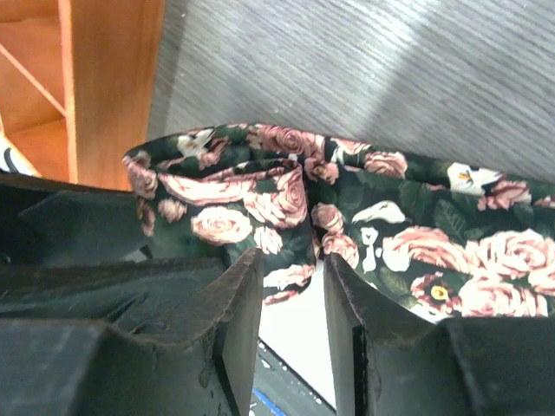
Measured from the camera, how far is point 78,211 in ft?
0.582

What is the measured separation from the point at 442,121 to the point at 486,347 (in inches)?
4.57

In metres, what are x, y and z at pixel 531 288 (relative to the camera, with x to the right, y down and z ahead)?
(0.090, 0.028, 0.126)

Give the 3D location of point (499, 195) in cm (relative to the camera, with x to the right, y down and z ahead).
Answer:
(7.6, -0.4, 12.3)

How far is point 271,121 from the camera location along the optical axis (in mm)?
181

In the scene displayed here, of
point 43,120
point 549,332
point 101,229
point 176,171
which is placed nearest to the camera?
point 549,332

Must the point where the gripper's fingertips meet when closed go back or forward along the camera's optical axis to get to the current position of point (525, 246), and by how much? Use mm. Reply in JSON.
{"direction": "back", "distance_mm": 27}

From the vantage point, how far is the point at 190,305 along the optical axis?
0.089m

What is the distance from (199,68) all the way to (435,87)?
12.0 centimetres

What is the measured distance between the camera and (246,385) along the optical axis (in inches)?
3.98

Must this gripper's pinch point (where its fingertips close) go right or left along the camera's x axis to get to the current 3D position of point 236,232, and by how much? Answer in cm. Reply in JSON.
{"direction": "left", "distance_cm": 2.2}

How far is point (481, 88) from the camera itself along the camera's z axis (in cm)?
11.9

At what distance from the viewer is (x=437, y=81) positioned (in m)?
0.126

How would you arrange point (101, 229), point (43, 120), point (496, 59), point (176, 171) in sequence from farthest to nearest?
point (43, 120)
point (101, 229)
point (176, 171)
point (496, 59)

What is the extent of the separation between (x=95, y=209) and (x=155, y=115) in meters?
0.081

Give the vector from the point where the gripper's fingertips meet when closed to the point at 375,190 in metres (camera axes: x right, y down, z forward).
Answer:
(0.034, -0.027, 0.002)

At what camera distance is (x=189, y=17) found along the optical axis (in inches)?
7.25

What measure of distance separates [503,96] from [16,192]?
0.189 meters

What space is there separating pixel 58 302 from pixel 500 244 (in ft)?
0.489

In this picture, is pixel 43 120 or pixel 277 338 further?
pixel 43 120

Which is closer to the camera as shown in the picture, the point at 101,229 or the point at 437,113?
the point at 437,113

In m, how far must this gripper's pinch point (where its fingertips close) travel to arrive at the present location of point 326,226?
0.035

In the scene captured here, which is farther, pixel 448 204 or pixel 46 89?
pixel 46 89

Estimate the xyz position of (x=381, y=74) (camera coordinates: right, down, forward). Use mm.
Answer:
(39, -50, 138)

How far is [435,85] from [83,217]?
6.37 inches

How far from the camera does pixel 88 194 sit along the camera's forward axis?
178mm

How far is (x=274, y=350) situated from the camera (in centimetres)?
27.3
